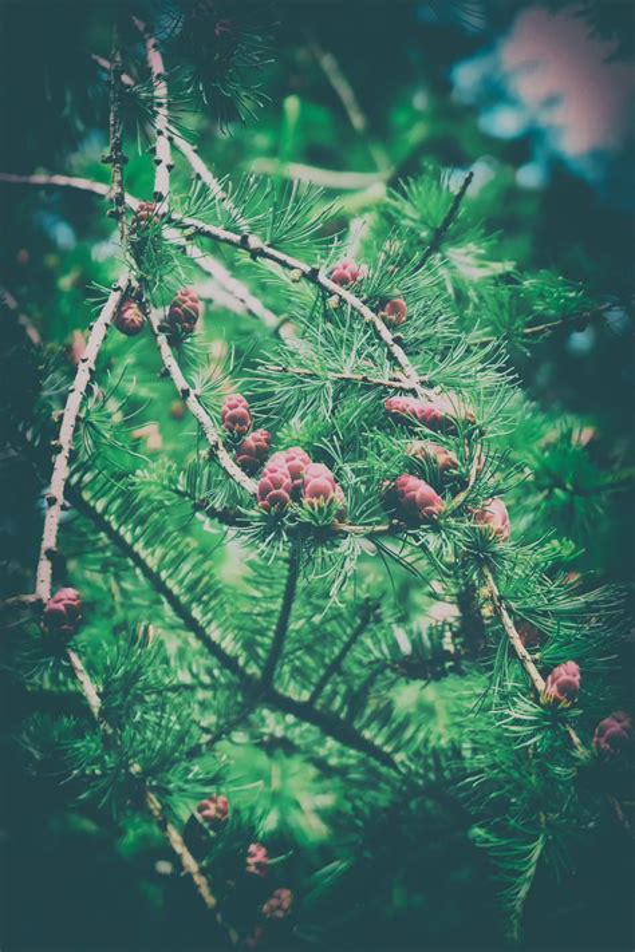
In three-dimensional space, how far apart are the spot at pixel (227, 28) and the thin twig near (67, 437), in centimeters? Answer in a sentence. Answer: The estimated distance from the thin twig near (67, 437) to the spot at pixel (227, 28) is 20.2 cm.
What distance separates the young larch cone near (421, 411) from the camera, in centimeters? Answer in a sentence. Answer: From where the picture was taken, the young larch cone near (421, 411) is about 29.0 cm away.
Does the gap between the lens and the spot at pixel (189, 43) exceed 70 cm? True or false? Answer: False
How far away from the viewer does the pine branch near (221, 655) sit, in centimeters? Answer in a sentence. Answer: The image puts the pine branch near (221, 655) at a depth of 38.2 cm.
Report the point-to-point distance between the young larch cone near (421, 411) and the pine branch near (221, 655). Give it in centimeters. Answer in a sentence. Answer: A straight line from the young larch cone near (421, 411) to the pine branch near (221, 655) would be 16.6 cm long.
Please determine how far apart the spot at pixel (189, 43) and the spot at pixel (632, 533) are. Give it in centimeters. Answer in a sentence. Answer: The estimated distance from the spot at pixel (632, 533) to the spot at pixel (189, 43) is 32.5 cm.
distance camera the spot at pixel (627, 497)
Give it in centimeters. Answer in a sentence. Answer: The z-distance from the camera to the spot at pixel (627, 497) is 40.5 cm.
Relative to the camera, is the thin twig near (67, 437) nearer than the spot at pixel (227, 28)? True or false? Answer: True
